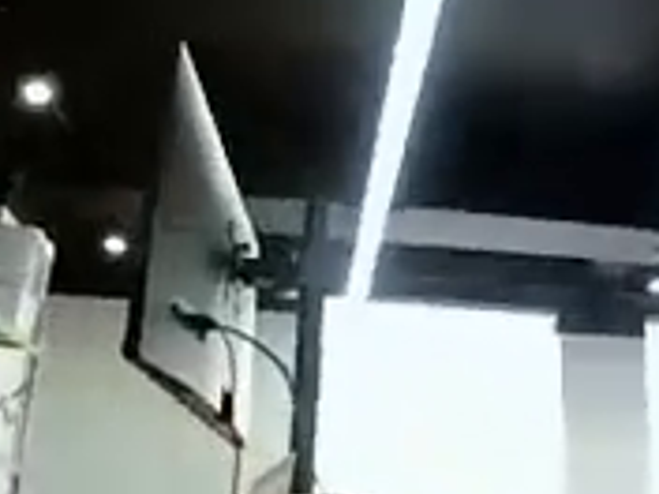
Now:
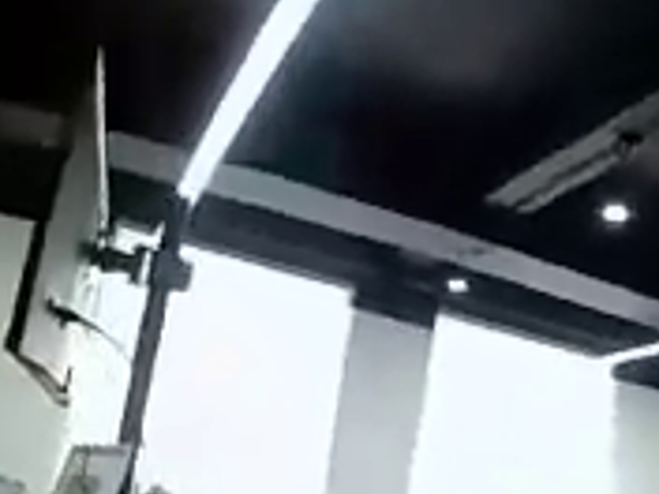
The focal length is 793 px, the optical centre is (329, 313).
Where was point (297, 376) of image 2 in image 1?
[514, 410]
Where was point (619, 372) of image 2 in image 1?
out of view
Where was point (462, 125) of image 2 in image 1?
[624, 116]
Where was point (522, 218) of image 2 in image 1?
out of view
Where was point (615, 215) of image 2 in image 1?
out of view
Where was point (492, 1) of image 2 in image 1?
out of view
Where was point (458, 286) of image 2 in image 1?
out of view
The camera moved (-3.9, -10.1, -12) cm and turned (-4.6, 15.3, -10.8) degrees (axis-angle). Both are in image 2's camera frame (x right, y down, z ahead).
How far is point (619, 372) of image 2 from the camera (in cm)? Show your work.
Same point in image 1: out of view, so can't triangulate
Estimated depth: about 580.0 cm
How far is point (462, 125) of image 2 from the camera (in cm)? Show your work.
Same point in image 1: (624, 116)
Lens distortion: too large to triangulate
Estimated depth: about 369.3 cm
